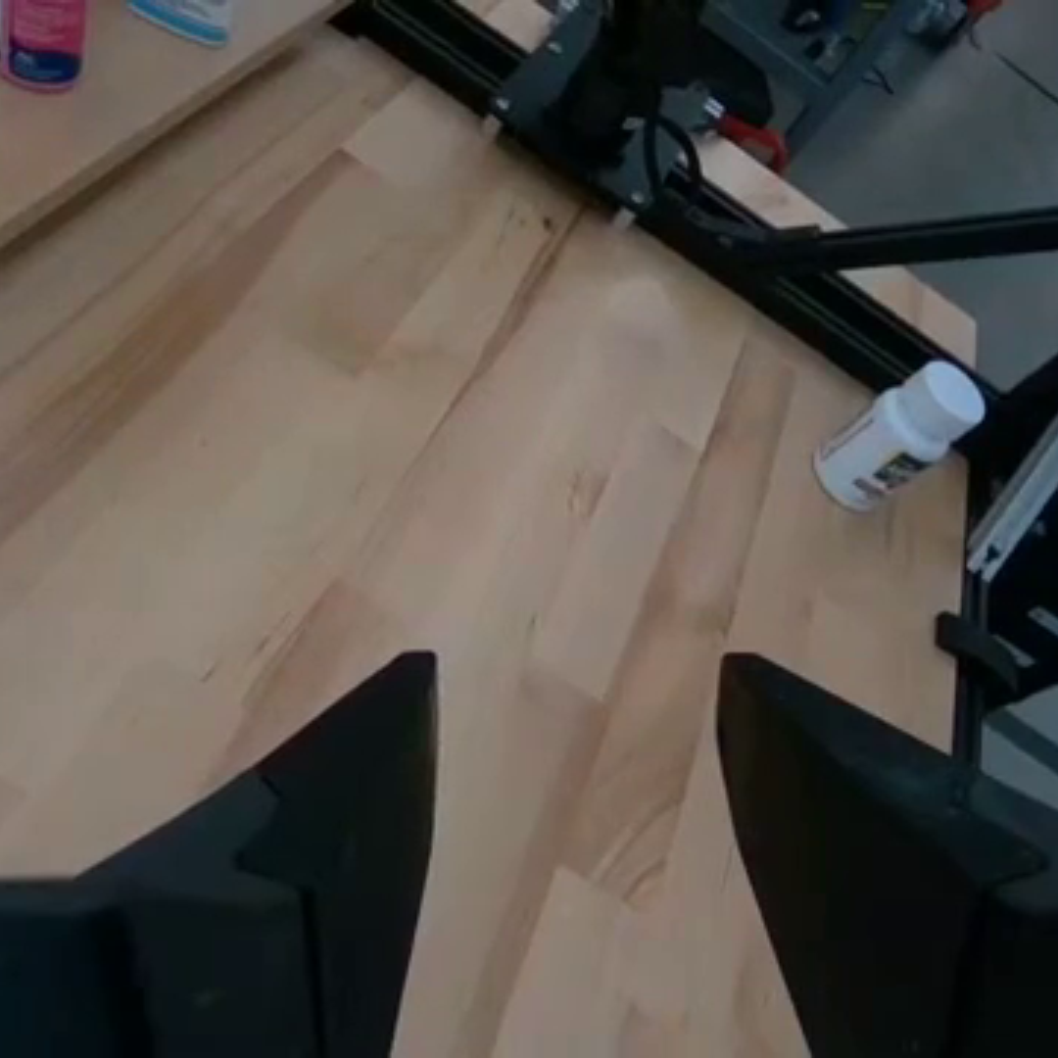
Query: Looking at the picture, what's the actual width of the white bottle at pixel (894,436) in cm?
Result: 5.0 cm
Query: The white bottle at pixel (894,436): how long in cm?
Result: 10.2 cm
